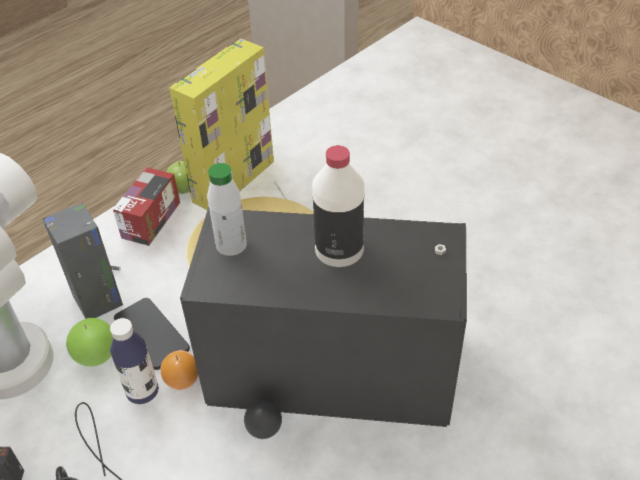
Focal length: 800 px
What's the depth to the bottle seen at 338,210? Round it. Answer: Somewhere near 1.0m.
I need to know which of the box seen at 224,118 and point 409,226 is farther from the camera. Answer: The box seen at 224,118.
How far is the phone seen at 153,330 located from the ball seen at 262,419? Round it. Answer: Around 0.3m, point to point.
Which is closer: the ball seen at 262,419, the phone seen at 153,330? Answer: The ball, I think.
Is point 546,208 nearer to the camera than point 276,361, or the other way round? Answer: The closer one is point 276,361.
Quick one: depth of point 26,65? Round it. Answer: Estimated at 3.4m.
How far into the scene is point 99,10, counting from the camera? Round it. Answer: Around 3.8m.
